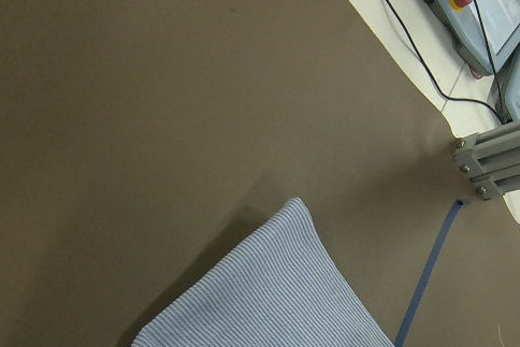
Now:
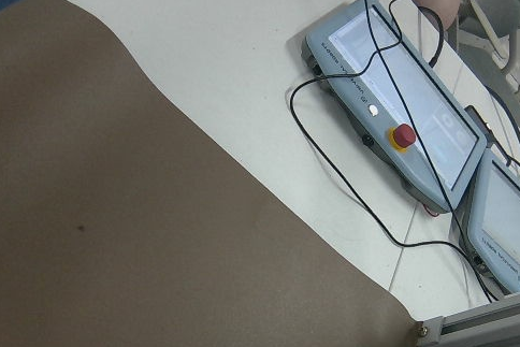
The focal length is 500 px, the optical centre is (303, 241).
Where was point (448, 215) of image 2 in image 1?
[490, 78]
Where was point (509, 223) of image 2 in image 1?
out of view
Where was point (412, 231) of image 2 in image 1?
[456, 88]
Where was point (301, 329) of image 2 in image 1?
[372, 120]
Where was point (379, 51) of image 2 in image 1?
out of view
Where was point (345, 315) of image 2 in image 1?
[403, 119]
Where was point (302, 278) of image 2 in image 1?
[375, 84]
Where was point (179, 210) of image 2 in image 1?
[293, 12]
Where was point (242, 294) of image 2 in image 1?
[333, 85]
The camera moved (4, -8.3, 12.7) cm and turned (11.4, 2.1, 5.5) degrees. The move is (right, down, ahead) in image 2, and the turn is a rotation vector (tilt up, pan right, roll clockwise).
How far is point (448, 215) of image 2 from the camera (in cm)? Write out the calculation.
Match in image 1: (490, 78)
Lens distortion: small
Corrected for the turn = (490, 78) rotated by (-11.4, -2.1, -5.5) degrees = (451, 169)
Shift in y = 169 - 215 = -46 px
Pixels from centre = 169 - 241 = -72 px
Depth = (focal length * move down - pixels from centre * move ahead) / shift = (500 * (-8.3) - (-72) * 12.7) / (-46) = (-4150 - (-914.4)) / (-46) = -3235.6 / (-46) = 70.3 cm
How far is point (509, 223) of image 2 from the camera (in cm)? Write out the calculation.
Match in image 1: out of view, so can't triangulate
Depth by eye: about 75.8 cm
